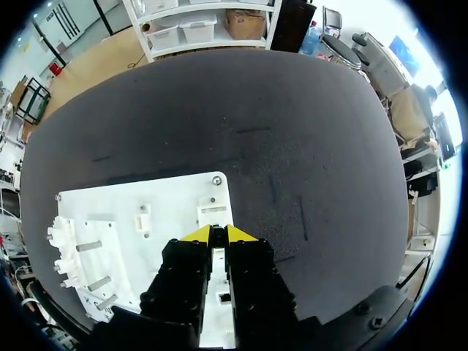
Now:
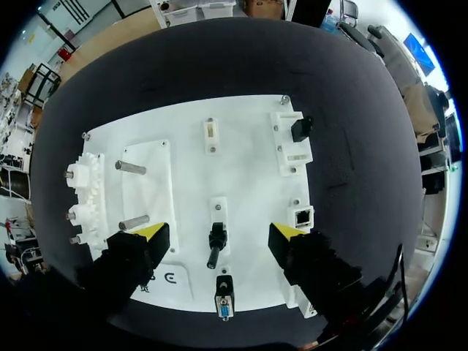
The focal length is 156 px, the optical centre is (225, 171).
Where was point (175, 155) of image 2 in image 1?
[120, 234]
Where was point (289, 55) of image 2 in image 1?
[241, 104]
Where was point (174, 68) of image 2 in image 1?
[119, 135]
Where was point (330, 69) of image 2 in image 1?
[293, 114]
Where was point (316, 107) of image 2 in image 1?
[264, 176]
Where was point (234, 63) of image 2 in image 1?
[172, 129]
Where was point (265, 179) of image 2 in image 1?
hidden
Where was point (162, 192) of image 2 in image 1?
[116, 263]
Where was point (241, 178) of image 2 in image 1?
hidden
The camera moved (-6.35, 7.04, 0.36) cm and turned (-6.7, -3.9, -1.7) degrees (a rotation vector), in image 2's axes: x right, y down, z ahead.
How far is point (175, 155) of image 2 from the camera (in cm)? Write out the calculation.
Same point in image 1: (120, 234)
Lens distortion: too large to triangulate
Estimated depth ≈ 15.2 cm
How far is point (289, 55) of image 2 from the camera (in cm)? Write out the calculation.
Same point in image 1: (241, 104)
Lens distortion: too large to triangulate
Estimated depth ≈ 17.4 cm
